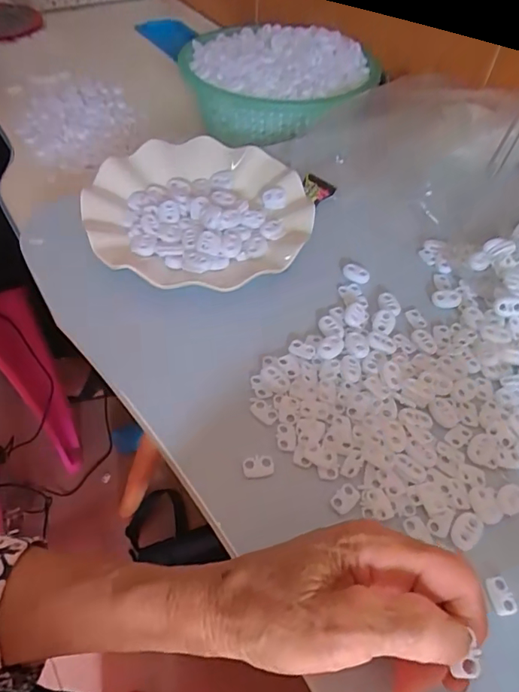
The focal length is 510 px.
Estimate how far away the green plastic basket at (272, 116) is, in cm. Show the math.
Endpoints: (196, 104), (376, 60)
Physical size ≈ 22.2 cm
Apparent size = √((376 − 196)² + (104 − 60)²) = 185 px
Depth = focal length × physical size / apparent size = 510 × 22.2 / 185 = 61.2 cm
